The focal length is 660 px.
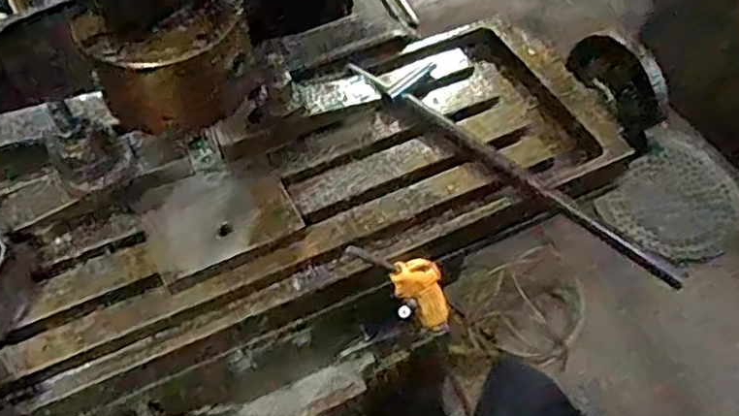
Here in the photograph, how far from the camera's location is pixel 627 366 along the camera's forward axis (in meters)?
1.524

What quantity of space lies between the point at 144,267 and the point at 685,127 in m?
1.535

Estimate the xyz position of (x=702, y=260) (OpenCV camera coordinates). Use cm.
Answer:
(79.5, 12.4, 159.3)

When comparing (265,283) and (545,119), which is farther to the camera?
(545,119)

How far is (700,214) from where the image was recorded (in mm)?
1706

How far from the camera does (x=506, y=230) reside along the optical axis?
634 millimetres

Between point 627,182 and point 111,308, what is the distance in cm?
141.1

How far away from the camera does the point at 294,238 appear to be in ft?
1.883

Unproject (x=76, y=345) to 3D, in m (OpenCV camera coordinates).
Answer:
(-0.239, 0.112, 0.527)

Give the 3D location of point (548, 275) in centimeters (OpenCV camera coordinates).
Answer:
(41.9, 15.8, 155.2)

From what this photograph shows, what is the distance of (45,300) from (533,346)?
1.129 metres

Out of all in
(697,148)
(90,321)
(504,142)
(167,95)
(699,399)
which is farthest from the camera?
(697,148)

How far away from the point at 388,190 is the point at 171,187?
0.674ft

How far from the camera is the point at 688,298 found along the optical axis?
1457mm

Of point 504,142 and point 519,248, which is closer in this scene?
point 504,142

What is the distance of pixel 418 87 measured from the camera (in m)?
0.693

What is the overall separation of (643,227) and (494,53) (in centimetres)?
106.9

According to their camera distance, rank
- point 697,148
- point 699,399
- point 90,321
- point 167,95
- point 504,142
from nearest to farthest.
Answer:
point 167,95 → point 90,321 → point 504,142 → point 699,399 → point 697,148

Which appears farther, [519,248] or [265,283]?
[519,248]

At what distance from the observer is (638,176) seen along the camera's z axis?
1.664m

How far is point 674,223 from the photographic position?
164.0cm

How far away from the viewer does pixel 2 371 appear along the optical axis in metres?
0.526

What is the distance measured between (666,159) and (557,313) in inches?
22.98
